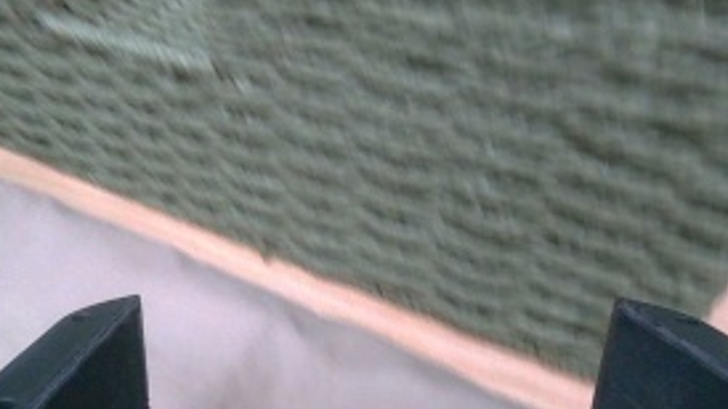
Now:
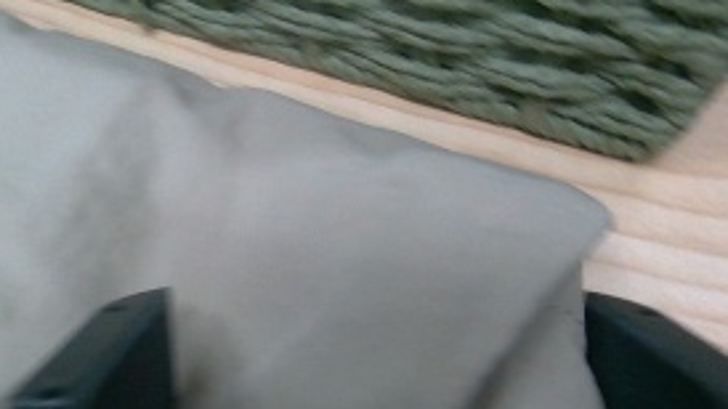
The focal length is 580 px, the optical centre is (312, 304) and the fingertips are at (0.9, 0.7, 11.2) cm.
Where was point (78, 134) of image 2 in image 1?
[224, 353]
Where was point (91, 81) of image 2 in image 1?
[234, 309]
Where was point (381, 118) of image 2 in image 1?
[435, 341]
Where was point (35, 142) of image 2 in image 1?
[199, 359]
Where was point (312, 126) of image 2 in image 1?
[385, 352]
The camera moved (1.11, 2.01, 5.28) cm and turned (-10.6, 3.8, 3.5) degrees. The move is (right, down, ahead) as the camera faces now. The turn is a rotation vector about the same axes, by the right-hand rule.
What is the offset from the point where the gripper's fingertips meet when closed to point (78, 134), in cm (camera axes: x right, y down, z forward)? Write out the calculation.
In image 1: (224, 353)
Lens distortion: small
Without the rotation = (224, 353) rotated by (10.6, -3.8, -3.5) degrees = (184, 252)
Shift in y = 252 - 134 = 118 px
Pixels from centre = 252 - 304 = -52 px
Depth = (focal length * move down - pixels from centre * move ahead) / shift = (580 * 2.01 - (-52) * 5.28) / 118 = (1165.8 - (-274.56)) / 118 = 1440.36 / 118 = 12.2 cm
Right of the camera = (x - centre x) * depth / focal length = (78 - 312) * 12.2 / 580 = -4.9 cm
Down from the camera = (y - centre y) * depth / focal length = (134 - 304) * 12.2 / 580 = -3.6 cm
From the fingertips = (right, down, depth) - fingertips = (-4.9, -3.6, 12.2) - (0.9, 0.7, 11.2) = (-5.8, -4.3, 1.0) cm
Would the fingertips close on that exact spot? no
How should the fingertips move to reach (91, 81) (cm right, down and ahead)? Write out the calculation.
In image 1: (234, 309)
Lens distortion: small
Without the rotation = (234, 309) rotated by (10.6, -3.8, -3.5) degrees = (190, 206)
Shift in y = 206 - 81 = 125 px
Pixels from centre = 206 - 304 = -98 px
Depth = (focal length * move down - pixels from centre * move ahead) / shift = (580 * 2.01 - (-98) * 5.28) / 125 = (1165.8 - (-517.44)) / 125 = 1683.24 / 125 = 13.5 cm
Right of the camera = (x - centre x) * depth / focal length = (91 - 312) * 13.5 / 580 = -5.1 cm
Down from the camera = (y - centre y) * depth / focal length = (81 - 304) * 13.5 / 580 = -5.2 cm
From the fingertips = (right, down, depth) - fingertips = (-5.1, -5.2, 13.5) - (0.9, 0.7, 11.2) = (-6.0, -5.9, 2.3) cm
Would the fingertips close on that exact spot? no
